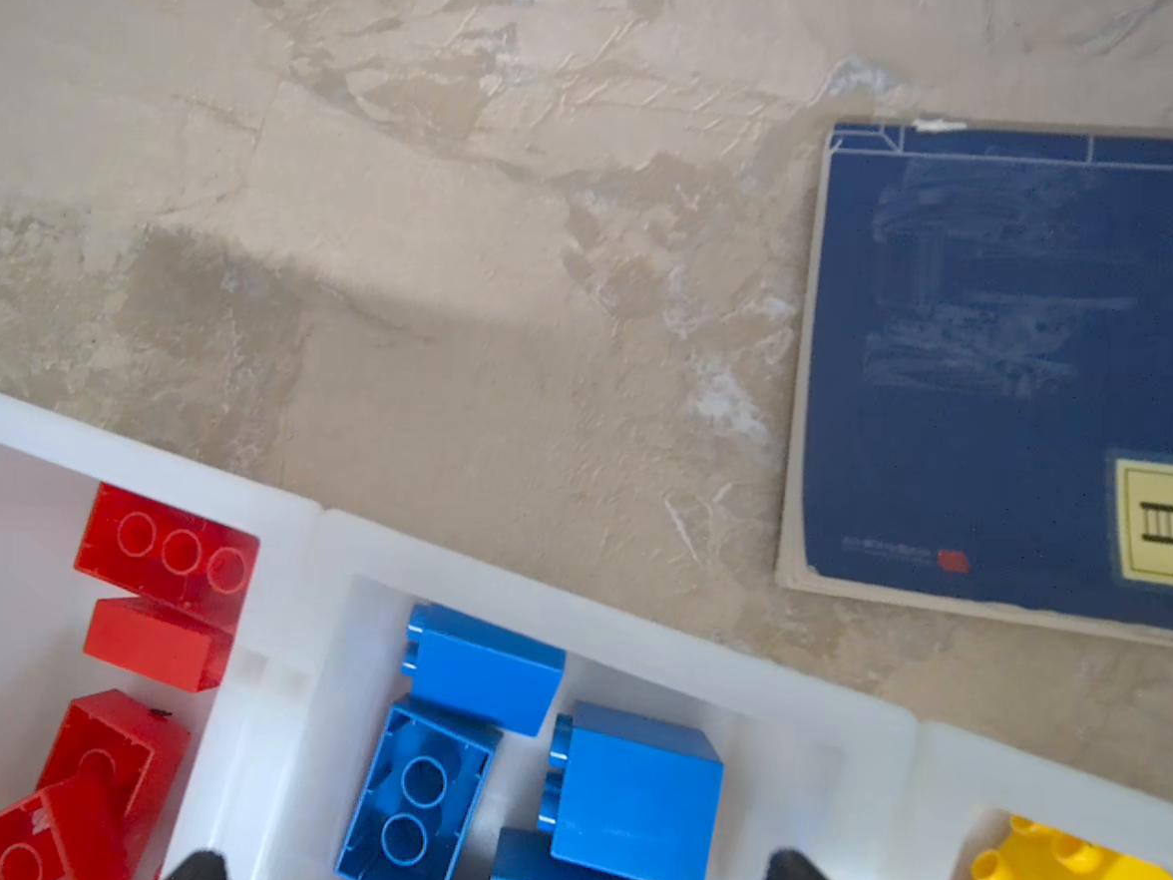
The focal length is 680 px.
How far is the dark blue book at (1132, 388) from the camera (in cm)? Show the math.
True span ≈ 13.0 cm
Endpoints: (1119, 636), (1147, 136)
Apparent span = √((1147 - 1119)² + (636 - 136)²) = 501 px
Depth = focal length · true span / apparent span = 680 · 13.0 / 501 = 17.6 cm
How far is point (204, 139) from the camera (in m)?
0.244
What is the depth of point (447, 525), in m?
0.220
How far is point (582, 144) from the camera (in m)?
0.222
